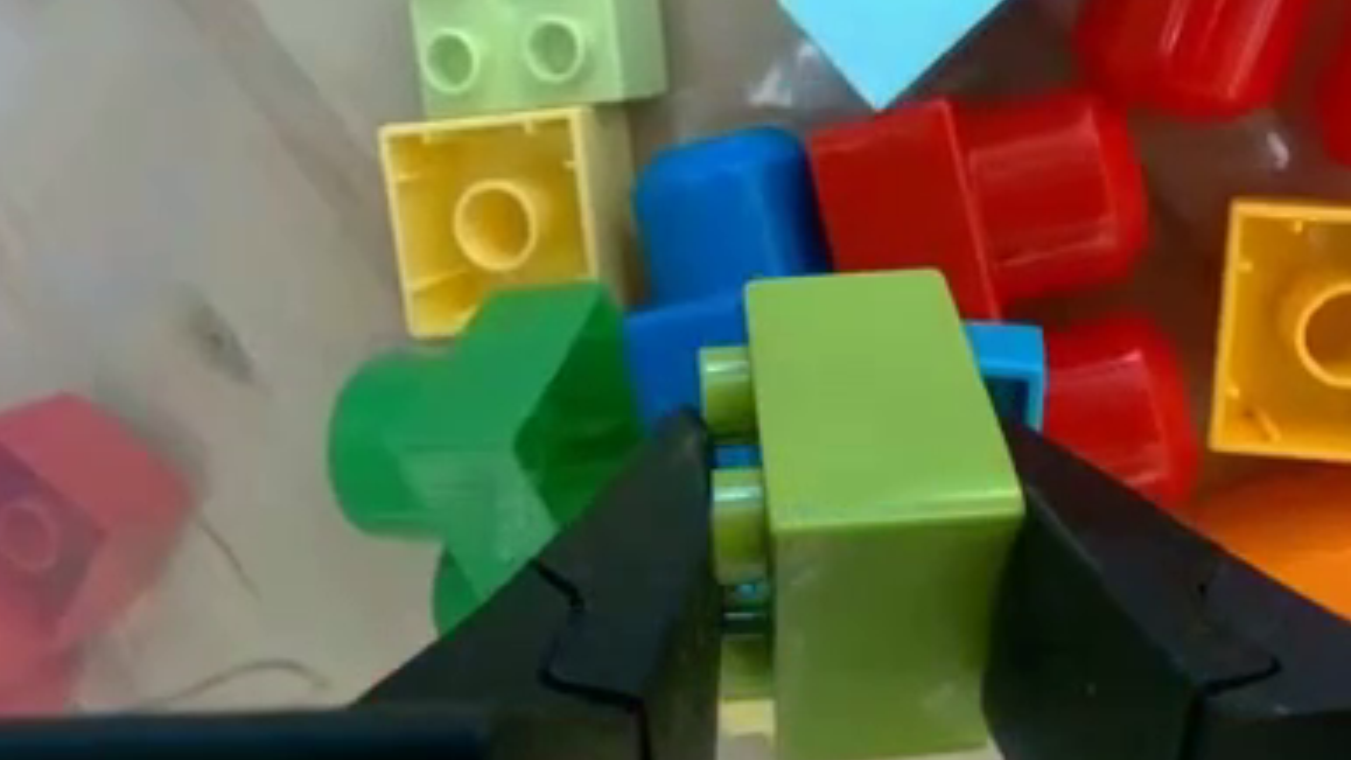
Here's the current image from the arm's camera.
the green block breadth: 19mm
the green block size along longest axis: 44mm
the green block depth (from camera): 85mm
